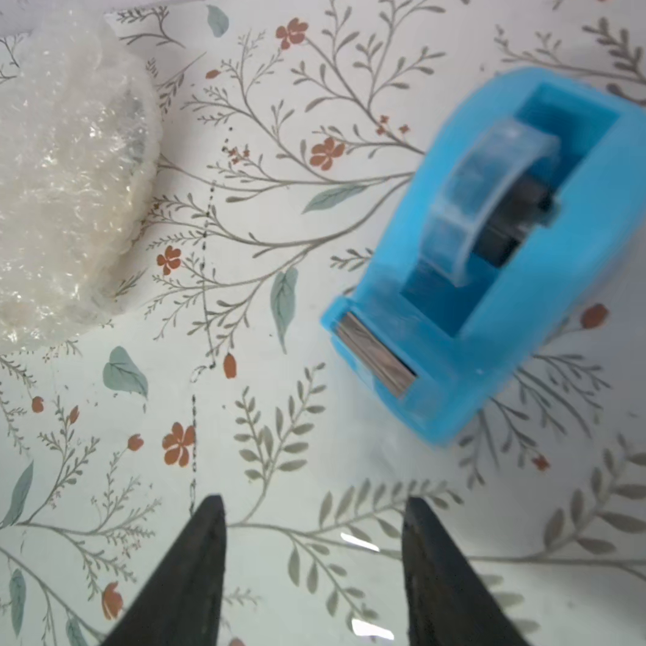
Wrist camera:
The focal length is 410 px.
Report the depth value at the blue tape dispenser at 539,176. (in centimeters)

10.7 cm

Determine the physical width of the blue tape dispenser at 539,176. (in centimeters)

5.3 cm

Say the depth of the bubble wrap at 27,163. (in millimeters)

189 mm

